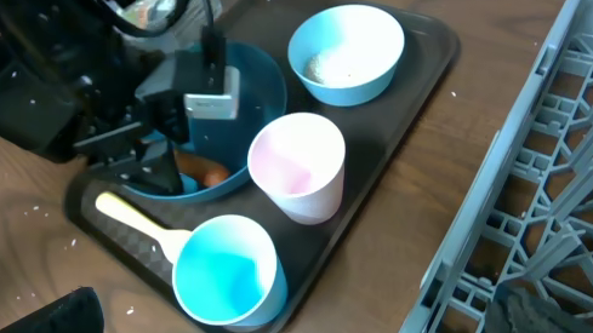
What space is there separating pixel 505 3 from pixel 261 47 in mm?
293

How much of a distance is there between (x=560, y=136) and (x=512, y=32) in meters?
0.152

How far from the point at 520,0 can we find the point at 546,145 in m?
0.210

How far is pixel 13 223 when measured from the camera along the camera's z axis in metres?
0.442

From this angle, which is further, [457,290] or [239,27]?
[239,27]

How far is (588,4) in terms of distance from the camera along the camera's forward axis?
0.369m

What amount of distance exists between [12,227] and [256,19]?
1.293ft

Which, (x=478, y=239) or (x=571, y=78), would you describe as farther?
(x=571, y=78)

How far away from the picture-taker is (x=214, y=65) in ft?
1.030

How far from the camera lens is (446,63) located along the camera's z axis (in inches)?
16.68

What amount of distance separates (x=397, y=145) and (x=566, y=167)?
0.463ft

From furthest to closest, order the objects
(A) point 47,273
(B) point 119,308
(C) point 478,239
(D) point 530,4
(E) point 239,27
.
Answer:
(E) point 239,27 → (D) point 530,4 → (A) point 47,273 → (B) point 119,308 → (C) point 478,239

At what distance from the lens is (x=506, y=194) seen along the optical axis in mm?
337

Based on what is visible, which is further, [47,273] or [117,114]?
[47,273]

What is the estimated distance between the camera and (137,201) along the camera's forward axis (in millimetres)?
417

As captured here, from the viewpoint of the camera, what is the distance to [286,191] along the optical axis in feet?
1.151

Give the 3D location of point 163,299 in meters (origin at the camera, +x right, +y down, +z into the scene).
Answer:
(-0.122, 0.122, 0.352)

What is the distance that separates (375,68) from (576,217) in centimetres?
23.3

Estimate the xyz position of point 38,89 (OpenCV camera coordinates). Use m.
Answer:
(-0.375, -0.113, 0.561)

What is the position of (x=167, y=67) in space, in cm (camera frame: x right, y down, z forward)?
(-10.3, -7.9, 31.4)

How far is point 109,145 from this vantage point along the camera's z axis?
30.1 cm

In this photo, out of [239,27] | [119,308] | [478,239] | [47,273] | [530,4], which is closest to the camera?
[478,239]

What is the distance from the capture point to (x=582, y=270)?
293 millimetres
